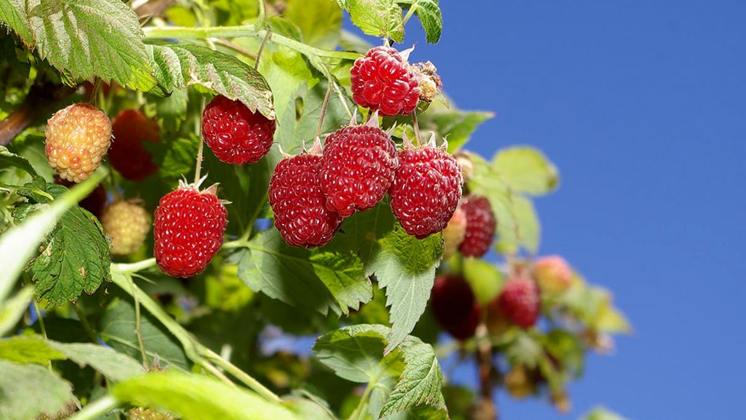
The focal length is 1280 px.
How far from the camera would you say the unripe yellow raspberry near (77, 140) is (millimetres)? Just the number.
314

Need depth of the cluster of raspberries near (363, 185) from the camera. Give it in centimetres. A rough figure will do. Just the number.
30

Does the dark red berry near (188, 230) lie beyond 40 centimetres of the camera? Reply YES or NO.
NO

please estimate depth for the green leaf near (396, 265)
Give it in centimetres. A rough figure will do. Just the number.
33

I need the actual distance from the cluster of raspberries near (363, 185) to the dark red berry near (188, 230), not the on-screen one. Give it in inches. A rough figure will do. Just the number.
2

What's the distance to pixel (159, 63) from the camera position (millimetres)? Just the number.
306

